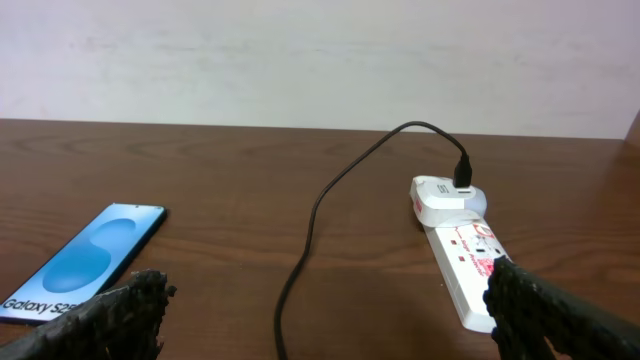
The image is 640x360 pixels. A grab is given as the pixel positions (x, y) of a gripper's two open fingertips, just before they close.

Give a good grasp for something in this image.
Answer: [[415, 221], [488, 221]]

